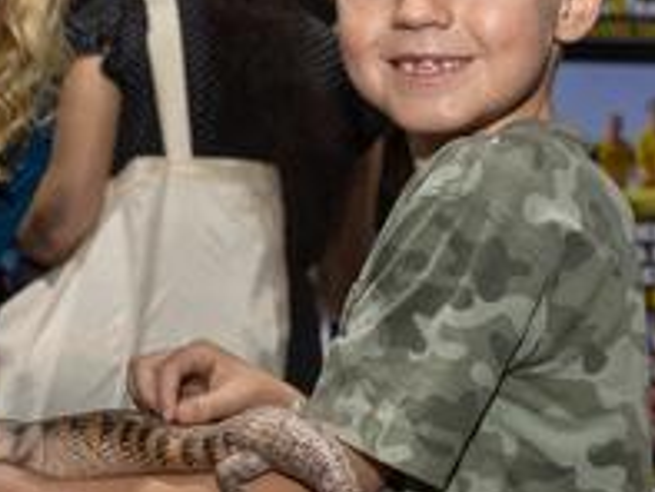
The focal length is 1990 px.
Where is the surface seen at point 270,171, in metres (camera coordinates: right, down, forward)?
(-0.10, -0.13, 3.50)

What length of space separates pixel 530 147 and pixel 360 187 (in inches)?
71.7

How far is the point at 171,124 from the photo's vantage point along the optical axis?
346 cm

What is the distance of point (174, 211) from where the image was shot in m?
3.43

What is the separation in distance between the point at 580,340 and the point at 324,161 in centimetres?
175

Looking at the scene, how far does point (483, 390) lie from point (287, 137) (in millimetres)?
1819

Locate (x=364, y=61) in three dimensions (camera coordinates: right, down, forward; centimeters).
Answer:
(4, -18, 191)

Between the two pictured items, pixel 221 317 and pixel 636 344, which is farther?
pixel 221 317

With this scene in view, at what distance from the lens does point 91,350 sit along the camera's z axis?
11.0ft

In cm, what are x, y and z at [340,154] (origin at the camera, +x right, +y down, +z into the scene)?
(2, -16, 355)

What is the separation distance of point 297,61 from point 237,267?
1.25 ft

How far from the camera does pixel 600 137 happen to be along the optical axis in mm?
8582

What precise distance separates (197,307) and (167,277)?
72 mm

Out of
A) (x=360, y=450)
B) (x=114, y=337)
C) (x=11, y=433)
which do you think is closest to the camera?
(x=360, y=450)

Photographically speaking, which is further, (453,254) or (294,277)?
(294,277)

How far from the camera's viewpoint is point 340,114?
140 inches

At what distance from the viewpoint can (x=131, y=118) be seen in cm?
350

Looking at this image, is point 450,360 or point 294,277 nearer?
point 450,360

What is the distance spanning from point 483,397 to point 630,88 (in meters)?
7.08

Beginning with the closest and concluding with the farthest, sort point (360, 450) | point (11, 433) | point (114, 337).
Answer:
point (360, 450)
point (11, 433)
point (114, 337)

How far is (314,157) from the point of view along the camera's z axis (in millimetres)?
3512

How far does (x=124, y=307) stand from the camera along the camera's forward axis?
11.1 ft

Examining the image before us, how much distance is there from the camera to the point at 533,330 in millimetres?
1778
